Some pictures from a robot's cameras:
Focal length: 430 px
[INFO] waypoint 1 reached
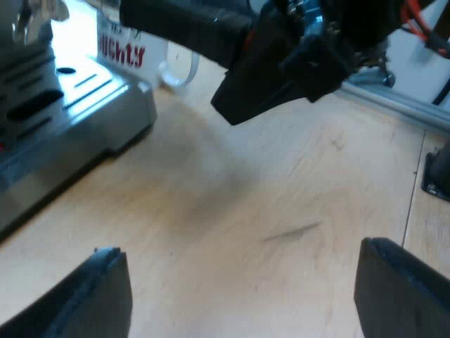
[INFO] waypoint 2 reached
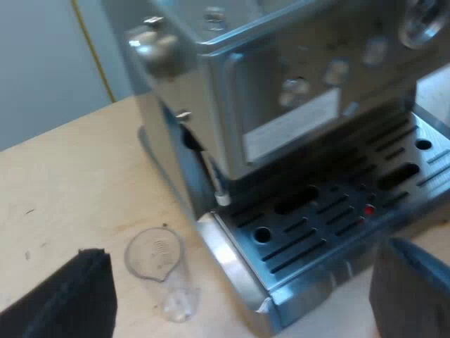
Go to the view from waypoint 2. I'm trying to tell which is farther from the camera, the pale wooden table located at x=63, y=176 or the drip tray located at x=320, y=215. the pale wooden table
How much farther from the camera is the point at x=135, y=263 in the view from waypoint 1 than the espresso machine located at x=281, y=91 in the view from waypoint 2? 9.2 cm
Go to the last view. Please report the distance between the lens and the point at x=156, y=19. roughly 24.7 cm
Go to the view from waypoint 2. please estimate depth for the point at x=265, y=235 roughly 44.6 cm
